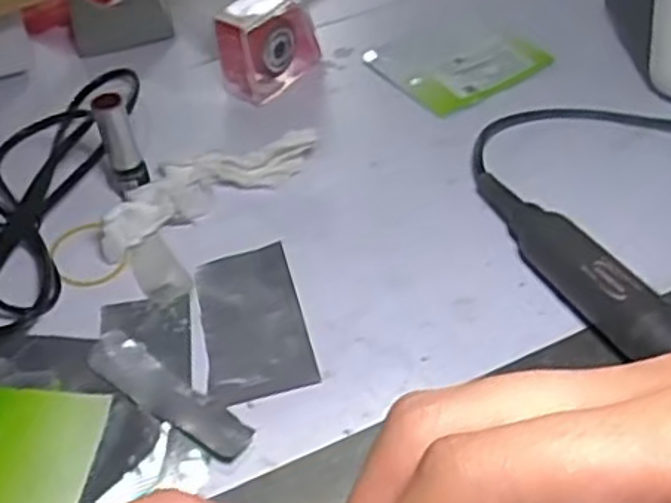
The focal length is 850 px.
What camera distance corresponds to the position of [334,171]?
461 mm

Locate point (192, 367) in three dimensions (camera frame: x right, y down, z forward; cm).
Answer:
(-6.3, 5.1, 37.5)

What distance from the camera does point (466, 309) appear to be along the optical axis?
1.270ft

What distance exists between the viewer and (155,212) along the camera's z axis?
1.387ft

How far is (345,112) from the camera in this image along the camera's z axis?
0.495 metres

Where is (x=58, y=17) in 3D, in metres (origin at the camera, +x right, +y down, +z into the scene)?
(-0.187, -0.158, 0.581)

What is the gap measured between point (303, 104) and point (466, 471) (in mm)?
393

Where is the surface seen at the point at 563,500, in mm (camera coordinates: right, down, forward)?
(36, 39, 131)

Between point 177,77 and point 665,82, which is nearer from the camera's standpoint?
point 665,82

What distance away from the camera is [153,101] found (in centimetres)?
52.7

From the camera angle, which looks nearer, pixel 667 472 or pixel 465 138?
pixel 667 472

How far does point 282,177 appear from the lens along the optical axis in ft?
1.488

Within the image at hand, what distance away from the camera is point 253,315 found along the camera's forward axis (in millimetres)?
394

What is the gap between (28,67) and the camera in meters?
0.563

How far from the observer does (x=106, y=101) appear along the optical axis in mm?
425

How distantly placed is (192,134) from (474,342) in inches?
8.60

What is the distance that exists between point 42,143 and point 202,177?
0.108 m

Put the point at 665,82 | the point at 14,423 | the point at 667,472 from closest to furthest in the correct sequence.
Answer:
1. the point at 667,472
2. the point at 14,423
3. the point at 665,82

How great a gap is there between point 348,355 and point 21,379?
141mm

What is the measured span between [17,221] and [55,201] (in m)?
0.031

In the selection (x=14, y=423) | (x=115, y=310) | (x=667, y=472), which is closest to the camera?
(x=667, y=472)

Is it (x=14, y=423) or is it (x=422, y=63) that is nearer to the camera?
(x=14, y=423)

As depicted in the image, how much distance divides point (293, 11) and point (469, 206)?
6.57 inches
